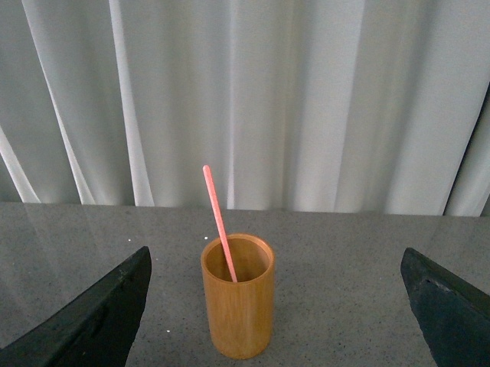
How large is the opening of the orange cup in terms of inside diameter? About 0.07 meters
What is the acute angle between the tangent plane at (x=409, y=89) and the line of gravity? About 4°
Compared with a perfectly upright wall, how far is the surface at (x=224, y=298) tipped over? About 0°
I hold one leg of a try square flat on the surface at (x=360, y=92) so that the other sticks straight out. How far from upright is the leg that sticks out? About 89°
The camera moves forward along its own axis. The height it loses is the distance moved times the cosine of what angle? About 61°
